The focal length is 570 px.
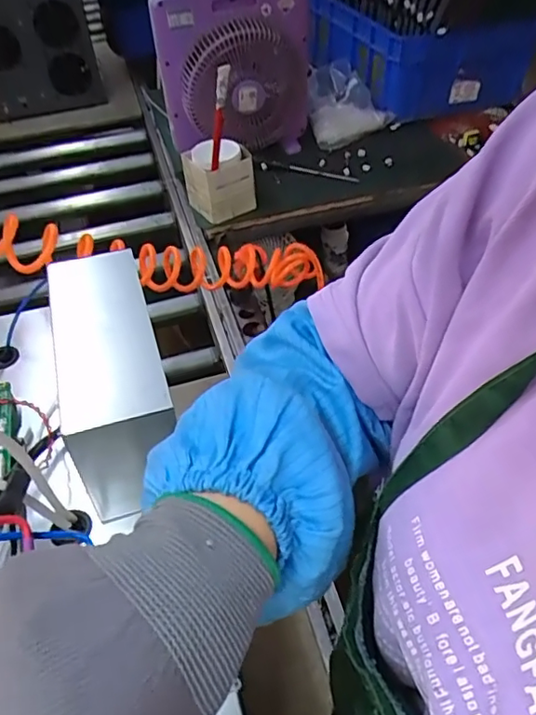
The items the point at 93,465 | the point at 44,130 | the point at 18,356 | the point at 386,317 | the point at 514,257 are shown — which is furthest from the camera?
the point at 44,130

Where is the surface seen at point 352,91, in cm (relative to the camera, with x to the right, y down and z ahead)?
(20.1, -63.4, 135.1)

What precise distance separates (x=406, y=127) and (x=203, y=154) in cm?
55.0

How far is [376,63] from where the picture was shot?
1369 millimetres

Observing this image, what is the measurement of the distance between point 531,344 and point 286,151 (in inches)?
45.15

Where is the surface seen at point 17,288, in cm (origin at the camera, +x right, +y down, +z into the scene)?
(-45.9, -12.7, 103.6)

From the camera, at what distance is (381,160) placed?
123.5cm

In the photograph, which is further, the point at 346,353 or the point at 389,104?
the point at 389,104

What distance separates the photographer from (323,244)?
1430 millimetres

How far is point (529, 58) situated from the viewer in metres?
1.35

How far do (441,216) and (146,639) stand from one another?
0.21 meters

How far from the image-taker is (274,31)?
1168mm

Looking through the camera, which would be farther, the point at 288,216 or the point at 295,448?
the point at 288,216

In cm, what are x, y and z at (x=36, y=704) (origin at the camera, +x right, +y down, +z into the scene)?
(-6.2, 9.2, 15.1)

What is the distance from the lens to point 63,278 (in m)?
0.45

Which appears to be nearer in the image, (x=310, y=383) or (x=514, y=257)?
(x=514, y=257)

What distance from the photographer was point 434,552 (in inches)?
9.05

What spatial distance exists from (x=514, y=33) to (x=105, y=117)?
38.41 inches

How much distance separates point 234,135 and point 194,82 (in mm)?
122

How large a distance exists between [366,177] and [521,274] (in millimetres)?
1039

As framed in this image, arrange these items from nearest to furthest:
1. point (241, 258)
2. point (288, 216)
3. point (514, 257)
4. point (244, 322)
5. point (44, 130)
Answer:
1. point (514, 257)
2. point (241, 258)
3. point (244, 322)
4. point (288, 216)
5. point (44, 130)

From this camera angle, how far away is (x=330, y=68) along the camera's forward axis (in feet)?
4.48

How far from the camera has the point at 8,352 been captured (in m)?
0.53
